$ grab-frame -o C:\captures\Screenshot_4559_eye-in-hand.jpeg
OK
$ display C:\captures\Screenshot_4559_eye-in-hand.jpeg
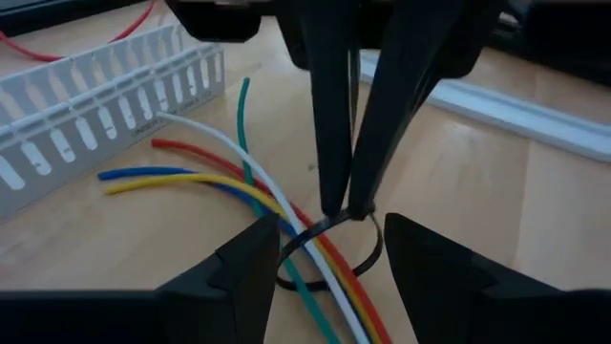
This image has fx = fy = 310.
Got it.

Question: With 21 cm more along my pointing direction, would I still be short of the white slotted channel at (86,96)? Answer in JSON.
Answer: {"estimate": false}

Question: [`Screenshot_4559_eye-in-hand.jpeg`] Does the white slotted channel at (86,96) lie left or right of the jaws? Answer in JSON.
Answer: {"estimate": "left"}

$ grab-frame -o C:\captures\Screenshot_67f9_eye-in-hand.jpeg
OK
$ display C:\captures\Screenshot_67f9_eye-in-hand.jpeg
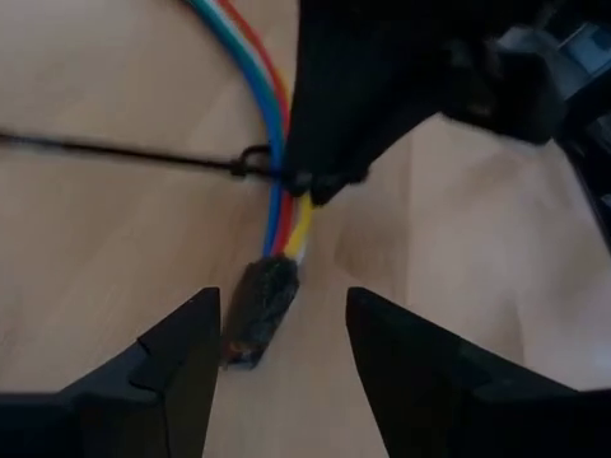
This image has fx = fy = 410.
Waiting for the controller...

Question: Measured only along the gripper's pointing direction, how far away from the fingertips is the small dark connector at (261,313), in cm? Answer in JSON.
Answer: {"estimate_cm": 2.0}

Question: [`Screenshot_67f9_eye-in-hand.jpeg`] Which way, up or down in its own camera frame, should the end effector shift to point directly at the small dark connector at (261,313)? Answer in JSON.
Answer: {"estimate": "down"}

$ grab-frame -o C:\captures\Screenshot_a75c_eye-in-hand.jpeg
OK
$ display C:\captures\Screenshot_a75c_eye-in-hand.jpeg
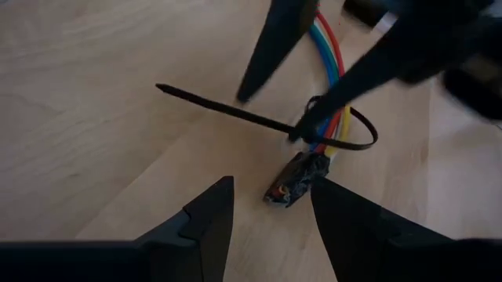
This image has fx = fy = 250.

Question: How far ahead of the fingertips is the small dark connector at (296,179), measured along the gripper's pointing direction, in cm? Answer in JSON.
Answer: {"estimate_cm": 2.4}

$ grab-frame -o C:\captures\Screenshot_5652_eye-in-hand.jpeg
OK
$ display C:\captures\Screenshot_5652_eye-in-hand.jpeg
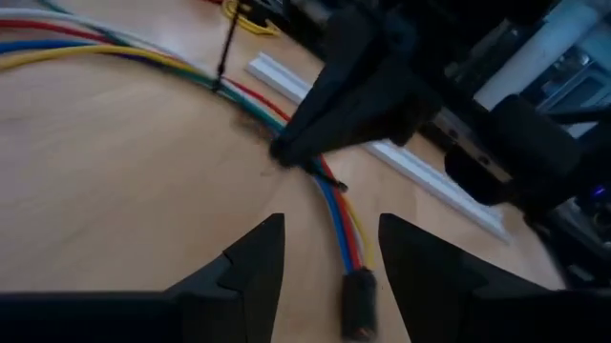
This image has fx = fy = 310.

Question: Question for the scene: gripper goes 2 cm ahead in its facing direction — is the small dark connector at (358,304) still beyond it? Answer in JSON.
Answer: {"estimate": true}

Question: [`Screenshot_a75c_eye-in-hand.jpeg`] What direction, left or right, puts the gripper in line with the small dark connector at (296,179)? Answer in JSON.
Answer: {"estimate": "right"}

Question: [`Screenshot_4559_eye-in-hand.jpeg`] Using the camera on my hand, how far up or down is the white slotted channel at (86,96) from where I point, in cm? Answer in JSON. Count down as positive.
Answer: {"down_cm": -3.7}

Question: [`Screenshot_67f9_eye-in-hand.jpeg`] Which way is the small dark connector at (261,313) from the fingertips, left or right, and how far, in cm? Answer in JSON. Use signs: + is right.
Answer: {"right_cm": -0.7}

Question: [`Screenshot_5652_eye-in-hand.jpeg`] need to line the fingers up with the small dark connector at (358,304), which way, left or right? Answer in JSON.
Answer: {"estimate": "right"}

